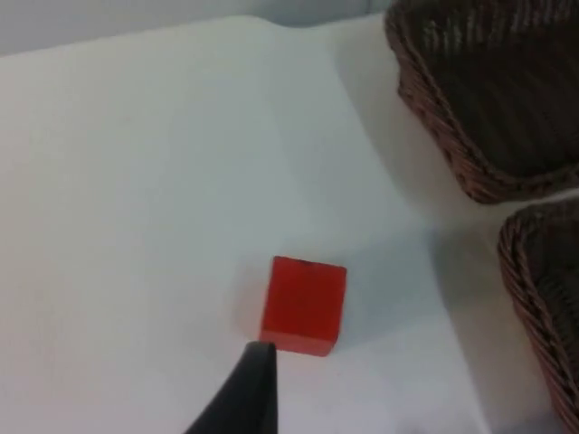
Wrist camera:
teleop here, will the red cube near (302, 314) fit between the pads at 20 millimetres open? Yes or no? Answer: no
